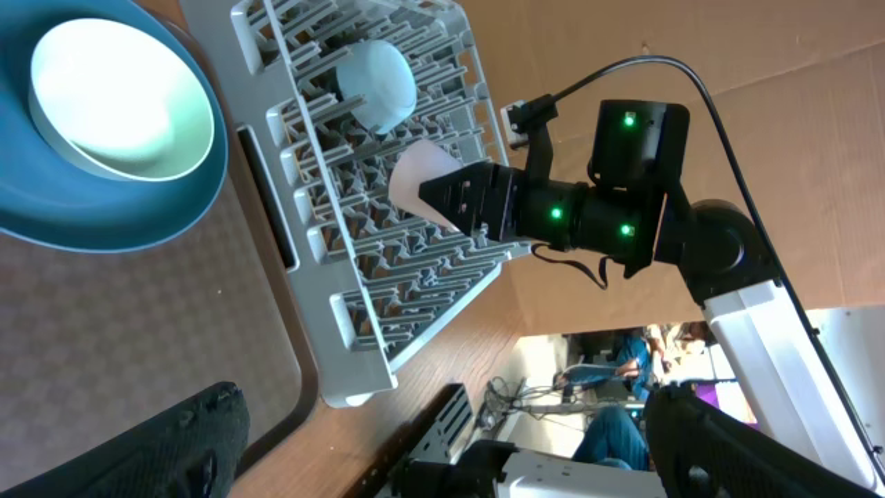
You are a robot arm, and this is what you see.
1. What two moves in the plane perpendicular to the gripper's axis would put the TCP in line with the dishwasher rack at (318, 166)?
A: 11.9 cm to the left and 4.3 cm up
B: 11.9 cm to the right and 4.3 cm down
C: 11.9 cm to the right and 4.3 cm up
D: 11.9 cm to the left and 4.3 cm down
D
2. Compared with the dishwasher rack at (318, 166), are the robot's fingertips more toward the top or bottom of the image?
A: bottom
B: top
A
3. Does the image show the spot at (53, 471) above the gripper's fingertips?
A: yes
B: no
B
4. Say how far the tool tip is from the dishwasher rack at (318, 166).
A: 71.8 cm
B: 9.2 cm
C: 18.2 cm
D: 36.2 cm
D
